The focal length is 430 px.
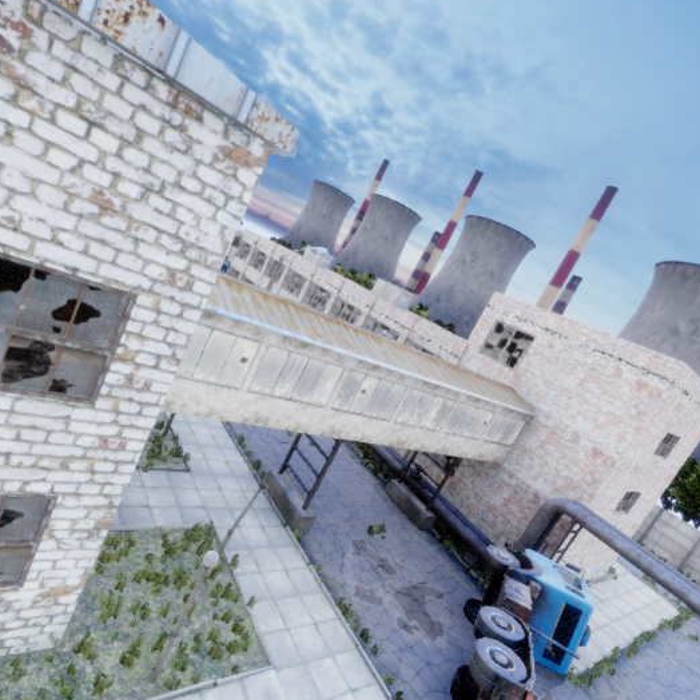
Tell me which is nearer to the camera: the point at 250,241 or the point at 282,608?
the point at 282,608

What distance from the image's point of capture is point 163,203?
6418mm

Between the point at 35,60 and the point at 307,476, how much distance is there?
18.9 metres

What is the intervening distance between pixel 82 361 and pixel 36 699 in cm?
695

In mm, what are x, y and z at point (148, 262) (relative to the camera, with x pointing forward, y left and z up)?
(6642, 3244, 1402)

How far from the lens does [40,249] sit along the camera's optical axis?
576 centimetres

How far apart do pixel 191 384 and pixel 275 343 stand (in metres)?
2.48

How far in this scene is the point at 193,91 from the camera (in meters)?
5.82

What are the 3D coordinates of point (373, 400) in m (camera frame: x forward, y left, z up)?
(20.42, -1.03, -2.38)

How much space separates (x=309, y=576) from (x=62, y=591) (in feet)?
27.0

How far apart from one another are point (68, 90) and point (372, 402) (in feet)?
55.5

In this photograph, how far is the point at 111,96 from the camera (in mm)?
5527

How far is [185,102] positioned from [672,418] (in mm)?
24122

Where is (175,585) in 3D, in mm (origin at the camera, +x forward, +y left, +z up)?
(11406, 4794, -6441)

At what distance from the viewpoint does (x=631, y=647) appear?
20.6 meters

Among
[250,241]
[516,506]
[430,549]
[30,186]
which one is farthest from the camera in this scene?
[250,241]

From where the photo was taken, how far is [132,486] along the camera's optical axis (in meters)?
14.2

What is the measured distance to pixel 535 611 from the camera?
15869 millimetres

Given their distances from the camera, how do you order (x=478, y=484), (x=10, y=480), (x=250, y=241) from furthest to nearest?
(x=250, y=241) > (x=478, y=484) > (x=10, y=480)

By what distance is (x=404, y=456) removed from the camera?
88.6 ft

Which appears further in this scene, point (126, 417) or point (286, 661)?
point (286, 661)

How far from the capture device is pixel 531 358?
23115 millimetres

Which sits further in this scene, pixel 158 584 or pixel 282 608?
pixel 282 608
